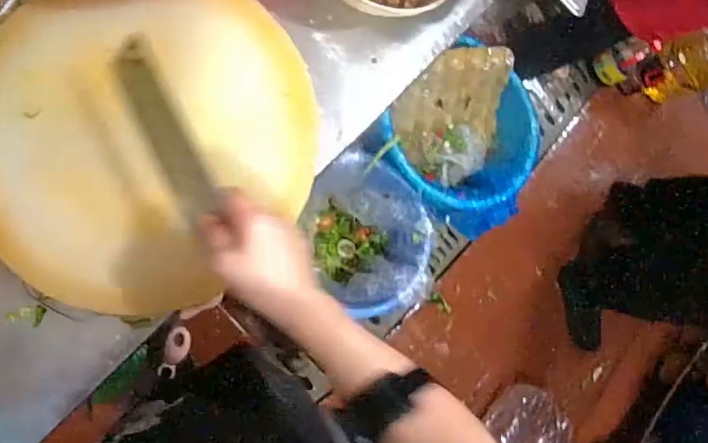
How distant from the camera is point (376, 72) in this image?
0.620 metres

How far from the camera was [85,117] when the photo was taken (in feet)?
1.597

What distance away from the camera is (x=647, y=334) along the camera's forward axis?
1.583m

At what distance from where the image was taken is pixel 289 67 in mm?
549

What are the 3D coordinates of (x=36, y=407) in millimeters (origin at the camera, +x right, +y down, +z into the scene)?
(-319, 190, 482)

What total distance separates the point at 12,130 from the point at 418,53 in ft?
1.494

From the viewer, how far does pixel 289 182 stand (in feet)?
1.742

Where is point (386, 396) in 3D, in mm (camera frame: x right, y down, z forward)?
(26, 123, 388)

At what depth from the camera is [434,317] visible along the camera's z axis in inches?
57.49

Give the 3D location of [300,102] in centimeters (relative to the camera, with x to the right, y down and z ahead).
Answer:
(-5.1, -11.8, 55.2)

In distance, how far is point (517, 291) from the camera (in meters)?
1.573

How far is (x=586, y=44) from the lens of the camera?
1601mm

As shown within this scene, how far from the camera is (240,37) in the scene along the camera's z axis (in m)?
0.532
